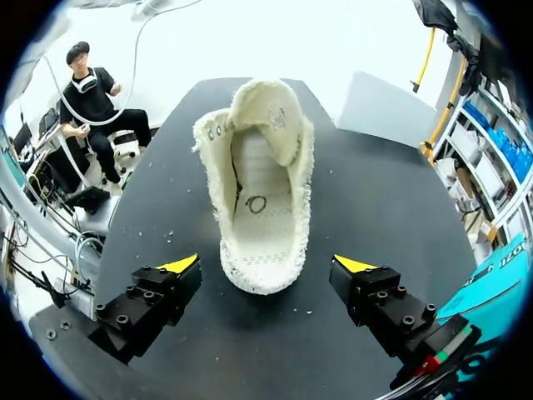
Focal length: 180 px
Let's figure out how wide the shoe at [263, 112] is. approximately 8.0 centimeters
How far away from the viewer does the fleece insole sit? approximately 17.7 centimeters
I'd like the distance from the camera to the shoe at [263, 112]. approximately 15.4 centimeters
